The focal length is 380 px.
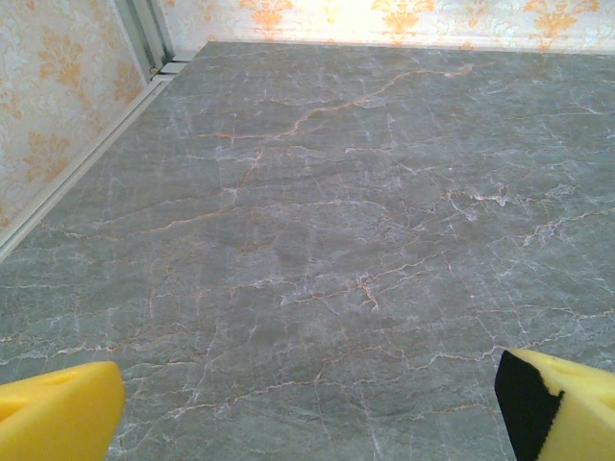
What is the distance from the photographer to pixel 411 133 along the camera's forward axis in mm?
291

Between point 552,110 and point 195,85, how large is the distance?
1.033 ft

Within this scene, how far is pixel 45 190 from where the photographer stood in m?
0.289

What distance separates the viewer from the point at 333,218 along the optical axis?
23.8 cm

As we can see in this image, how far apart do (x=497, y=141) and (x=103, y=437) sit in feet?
0.958

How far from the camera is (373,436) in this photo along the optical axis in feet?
0.509

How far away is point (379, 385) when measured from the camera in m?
0.169

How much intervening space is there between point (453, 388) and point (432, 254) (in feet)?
0.246

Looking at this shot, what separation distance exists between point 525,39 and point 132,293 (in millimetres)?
417

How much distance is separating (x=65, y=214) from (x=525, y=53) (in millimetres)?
427

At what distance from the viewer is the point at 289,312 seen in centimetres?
19.6

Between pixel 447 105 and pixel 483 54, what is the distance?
0.107 metres

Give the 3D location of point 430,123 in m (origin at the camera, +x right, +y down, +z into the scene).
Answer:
(0.101, -0.086, 0.298)

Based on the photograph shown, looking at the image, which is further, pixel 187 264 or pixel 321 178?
pixel 321 178

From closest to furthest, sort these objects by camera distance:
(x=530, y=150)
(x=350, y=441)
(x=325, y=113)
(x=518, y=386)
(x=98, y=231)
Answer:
(x=518, y=386) → (x=350, y=441) → (x=98, y=231) → (x=530, y=150) → (x=325, y=113)

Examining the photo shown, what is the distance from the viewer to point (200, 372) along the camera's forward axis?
179 mm

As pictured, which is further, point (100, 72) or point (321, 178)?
point (100, 72)

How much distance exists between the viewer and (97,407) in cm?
8.4

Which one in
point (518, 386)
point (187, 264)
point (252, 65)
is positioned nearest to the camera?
point (518, 386)

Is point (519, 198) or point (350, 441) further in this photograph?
point (519, 198)

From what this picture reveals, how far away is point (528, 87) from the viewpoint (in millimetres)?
322

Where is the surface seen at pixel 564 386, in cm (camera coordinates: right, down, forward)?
(4.9, 2.9, 7.1)

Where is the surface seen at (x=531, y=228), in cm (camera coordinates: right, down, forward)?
(13.5, -0.2, 22.1)
